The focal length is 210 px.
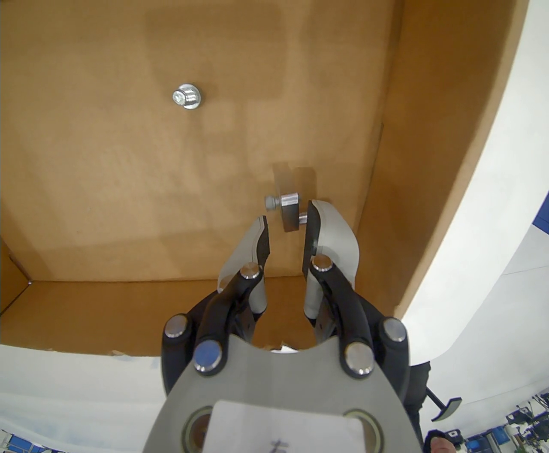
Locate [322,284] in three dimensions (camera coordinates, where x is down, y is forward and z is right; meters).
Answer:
(0.028, 0.084, 0.017)

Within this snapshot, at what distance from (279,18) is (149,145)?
9.7cm

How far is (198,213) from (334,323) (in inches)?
4.47

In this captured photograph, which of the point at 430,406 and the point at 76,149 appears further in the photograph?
the point at 430,406

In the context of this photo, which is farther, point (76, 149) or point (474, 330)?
point (474, 330)

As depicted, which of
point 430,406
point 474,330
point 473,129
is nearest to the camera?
point 473,129

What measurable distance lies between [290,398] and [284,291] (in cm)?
12.2

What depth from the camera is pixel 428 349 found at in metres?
0.296

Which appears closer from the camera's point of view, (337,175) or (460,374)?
(337,175)

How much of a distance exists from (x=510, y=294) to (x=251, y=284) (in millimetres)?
2152

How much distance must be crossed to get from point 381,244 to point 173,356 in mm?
124

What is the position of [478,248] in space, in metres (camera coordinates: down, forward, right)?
(0.031, 0.192, 0.189)

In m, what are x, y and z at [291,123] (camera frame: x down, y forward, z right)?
(-0.054, 0.120, 0.007)

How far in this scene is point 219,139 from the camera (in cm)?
12.1

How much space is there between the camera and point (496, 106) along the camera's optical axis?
0.211 ft

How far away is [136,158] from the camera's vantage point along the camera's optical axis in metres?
0.122

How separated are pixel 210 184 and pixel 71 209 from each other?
0.342 ft

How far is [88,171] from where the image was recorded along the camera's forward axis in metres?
0.123

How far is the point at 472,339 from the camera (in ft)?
5.206

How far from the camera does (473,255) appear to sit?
198 millimetres

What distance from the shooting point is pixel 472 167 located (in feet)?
0.247

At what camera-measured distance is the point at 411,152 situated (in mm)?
104

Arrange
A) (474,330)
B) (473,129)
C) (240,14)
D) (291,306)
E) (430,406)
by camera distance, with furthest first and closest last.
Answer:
(430,406)
(474,330)
(291,306)
(240,14)
(473,129)
